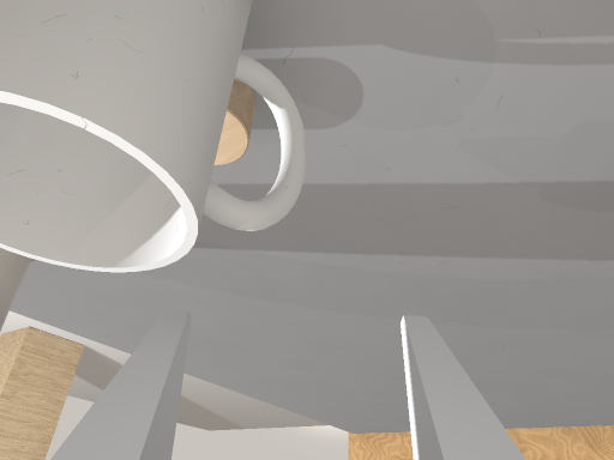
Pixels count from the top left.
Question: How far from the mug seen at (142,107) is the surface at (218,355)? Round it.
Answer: 54 cm.

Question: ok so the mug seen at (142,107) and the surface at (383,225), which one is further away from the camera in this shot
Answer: The surface at (383,225).

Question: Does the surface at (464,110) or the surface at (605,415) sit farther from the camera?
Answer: The surface at (605,415).

